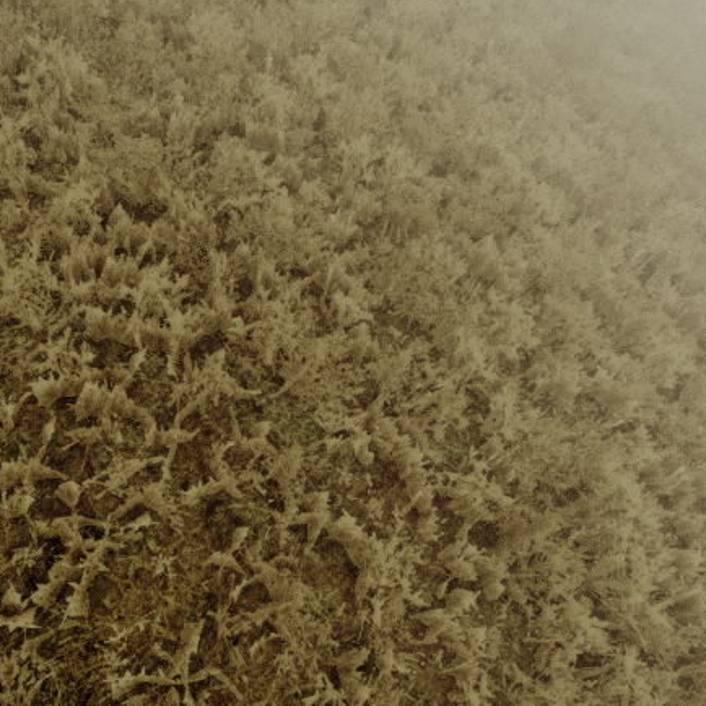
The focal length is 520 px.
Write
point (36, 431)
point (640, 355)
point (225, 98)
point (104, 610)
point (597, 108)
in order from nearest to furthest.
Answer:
1. point (104, 610)
2. point (36, 431)
3. point (225, 98)
4. point (640, 355)
5. point (597, 108)

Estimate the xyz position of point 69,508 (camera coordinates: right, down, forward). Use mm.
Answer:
(-1661, 884, 3182)

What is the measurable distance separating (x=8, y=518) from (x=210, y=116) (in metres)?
3.42

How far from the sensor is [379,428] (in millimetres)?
3939

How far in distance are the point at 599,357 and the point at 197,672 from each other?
4.10 meters

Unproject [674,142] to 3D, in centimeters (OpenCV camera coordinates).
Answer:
(491, -324, 762)

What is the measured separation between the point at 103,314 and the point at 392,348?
216 centimetres

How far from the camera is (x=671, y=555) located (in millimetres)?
4462

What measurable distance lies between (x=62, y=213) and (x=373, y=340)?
8.34 ft

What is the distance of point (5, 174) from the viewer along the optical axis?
3.77m

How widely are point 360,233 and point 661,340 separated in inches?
120

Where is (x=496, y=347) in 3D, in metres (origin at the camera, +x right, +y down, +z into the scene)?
(1.18, -0.07, 4.30)

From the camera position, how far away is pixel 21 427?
10.7 feet

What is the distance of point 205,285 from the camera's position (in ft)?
13.6

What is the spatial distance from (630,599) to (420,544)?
139 centimetres

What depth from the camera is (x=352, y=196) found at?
483 cm

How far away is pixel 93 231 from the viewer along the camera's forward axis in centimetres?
377

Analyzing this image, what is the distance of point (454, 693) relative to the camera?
345 cm

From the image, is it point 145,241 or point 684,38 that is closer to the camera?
point 145,241

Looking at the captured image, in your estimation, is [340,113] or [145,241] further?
[340,113]

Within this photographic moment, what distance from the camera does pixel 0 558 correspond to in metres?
2.97

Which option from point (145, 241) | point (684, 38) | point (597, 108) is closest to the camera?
point (145, 241)

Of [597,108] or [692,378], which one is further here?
[597,108]
